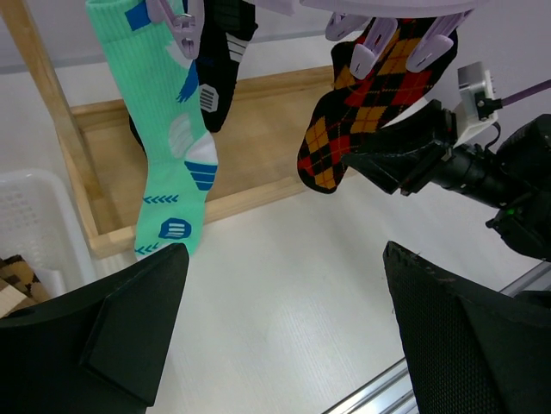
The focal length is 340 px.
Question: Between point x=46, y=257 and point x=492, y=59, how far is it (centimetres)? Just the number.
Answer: 91.2

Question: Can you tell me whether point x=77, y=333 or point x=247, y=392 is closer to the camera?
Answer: point x=77, y=333

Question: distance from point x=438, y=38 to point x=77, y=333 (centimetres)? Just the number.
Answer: 29.3

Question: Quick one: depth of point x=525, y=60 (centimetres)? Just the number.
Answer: 67.1

